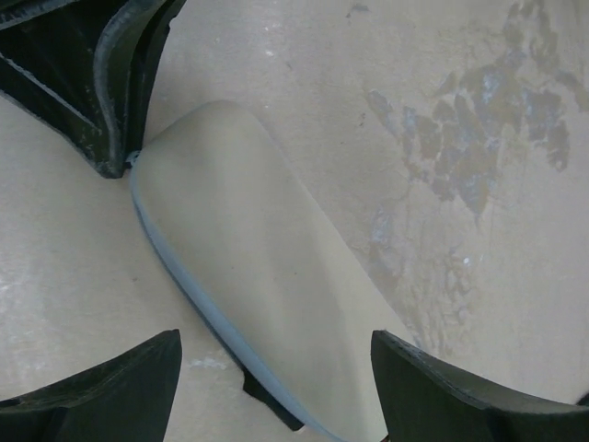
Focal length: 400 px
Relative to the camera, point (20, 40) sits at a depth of 135mm.
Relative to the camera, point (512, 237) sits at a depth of 291mm.
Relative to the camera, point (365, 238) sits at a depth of 255mm.
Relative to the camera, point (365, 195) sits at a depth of 255mm.
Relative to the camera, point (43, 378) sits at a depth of 198mm.
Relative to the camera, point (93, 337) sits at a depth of 206mm.
